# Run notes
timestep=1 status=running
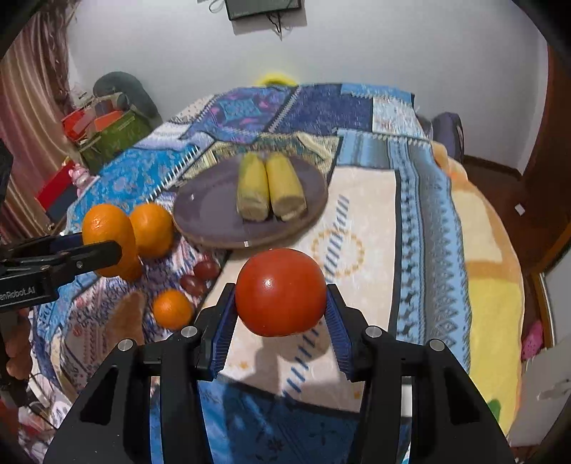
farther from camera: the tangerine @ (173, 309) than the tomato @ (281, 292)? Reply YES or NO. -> YES
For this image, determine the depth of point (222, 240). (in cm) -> approx. 21.0 cm
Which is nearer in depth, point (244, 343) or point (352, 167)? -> point (244, 343)
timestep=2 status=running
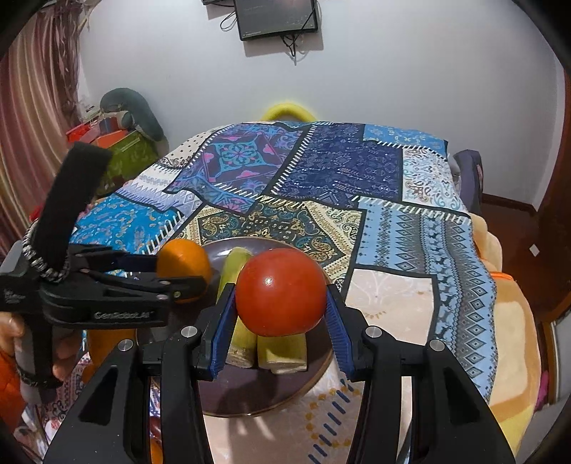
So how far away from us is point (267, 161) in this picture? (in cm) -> approx. 41.0 cm
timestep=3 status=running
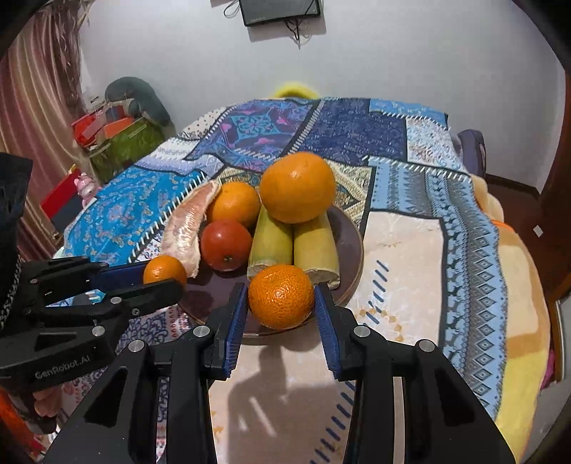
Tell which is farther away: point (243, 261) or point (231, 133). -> point (231, 133)
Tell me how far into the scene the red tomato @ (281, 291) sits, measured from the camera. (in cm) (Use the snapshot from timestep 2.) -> approx. 9.5 cm
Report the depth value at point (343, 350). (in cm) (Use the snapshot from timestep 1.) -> approx. 7.5 cm
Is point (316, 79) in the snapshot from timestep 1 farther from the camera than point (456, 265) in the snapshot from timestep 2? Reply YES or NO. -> YES
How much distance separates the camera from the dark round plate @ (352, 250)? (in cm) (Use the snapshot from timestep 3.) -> approx. 19.2 cm
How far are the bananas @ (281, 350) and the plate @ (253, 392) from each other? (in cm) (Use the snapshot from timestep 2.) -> approx. 4.5 cm
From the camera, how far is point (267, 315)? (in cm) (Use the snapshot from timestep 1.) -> approx. 9.4 cm
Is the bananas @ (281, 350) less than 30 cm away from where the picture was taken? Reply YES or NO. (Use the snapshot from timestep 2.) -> YES
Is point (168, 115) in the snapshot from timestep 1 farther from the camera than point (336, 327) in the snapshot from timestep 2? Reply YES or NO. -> YES
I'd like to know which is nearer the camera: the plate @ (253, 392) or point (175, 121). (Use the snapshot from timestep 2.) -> the plate @ (253, 392)
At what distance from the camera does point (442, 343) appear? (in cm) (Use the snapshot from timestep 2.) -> approx. 6.0 cm
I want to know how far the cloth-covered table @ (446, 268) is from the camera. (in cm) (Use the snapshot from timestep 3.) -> approx. 16.9 cm
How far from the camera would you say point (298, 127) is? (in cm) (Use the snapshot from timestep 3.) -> approx. 42.0 cm
